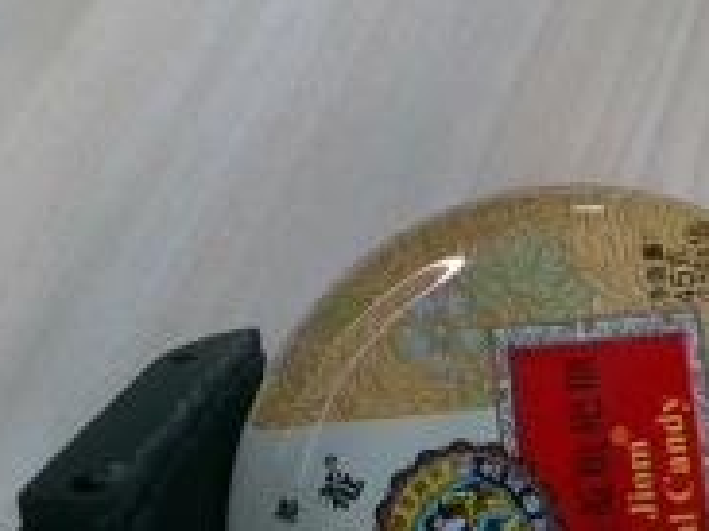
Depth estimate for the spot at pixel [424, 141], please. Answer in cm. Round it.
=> 13
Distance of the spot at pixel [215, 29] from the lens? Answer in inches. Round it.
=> 5
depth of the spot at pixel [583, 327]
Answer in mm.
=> 77
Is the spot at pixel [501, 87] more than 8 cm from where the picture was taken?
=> Yes
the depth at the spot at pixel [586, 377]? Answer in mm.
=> 76
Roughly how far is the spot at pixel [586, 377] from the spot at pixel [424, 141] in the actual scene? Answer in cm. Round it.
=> 6
